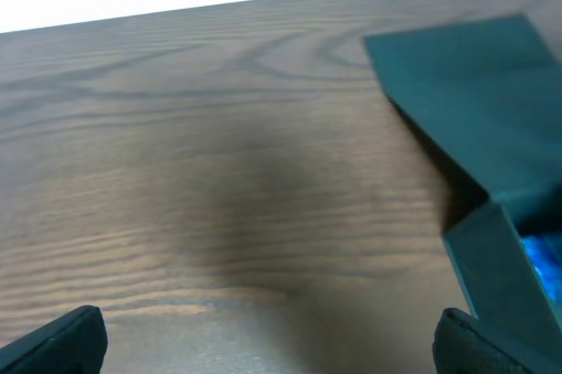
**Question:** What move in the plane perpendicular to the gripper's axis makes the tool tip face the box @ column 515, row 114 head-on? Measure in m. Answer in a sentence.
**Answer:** To point right at the box, I need to shift 0.220 m right and 0.001 m up.

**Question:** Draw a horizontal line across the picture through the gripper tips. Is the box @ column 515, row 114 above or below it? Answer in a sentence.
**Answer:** The box @ column 515, row 114 appears above the gripper tips in the picture.

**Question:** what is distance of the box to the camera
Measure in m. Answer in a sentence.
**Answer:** The distance between the lens and the box is 0.314 m.

